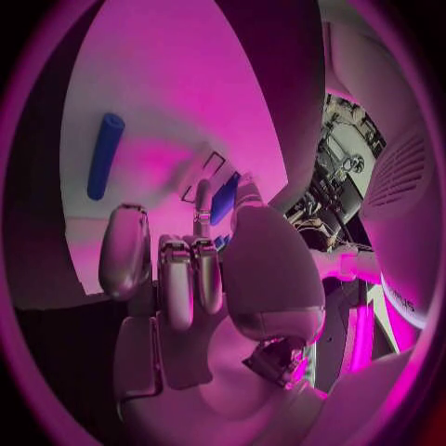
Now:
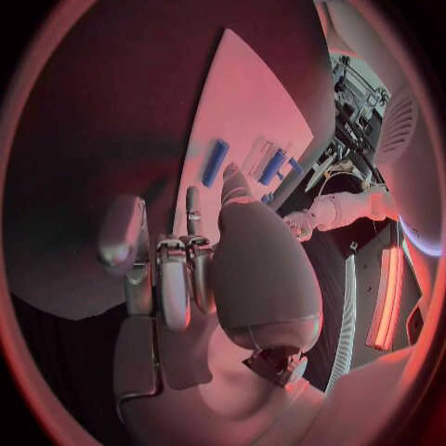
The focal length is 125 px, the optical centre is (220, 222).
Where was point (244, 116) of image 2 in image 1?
[172, 90]
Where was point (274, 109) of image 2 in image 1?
[235, 105]
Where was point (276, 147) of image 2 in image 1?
[232, 169]
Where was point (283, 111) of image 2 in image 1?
[251, 119]
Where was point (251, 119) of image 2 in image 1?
[187, 102]
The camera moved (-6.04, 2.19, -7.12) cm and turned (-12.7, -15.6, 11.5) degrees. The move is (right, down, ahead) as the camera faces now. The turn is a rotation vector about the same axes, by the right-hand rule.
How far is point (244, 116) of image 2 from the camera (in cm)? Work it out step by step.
Match in image 1: (172, 90)
Lens distortion: too large to triangulate
Depth by eye ≈ 12.6 cm
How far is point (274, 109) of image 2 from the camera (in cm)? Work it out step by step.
Match in image 1: (235, 105)
Lens distortion: too large to triangulate
Depth by eye ≈ 14.0 cm
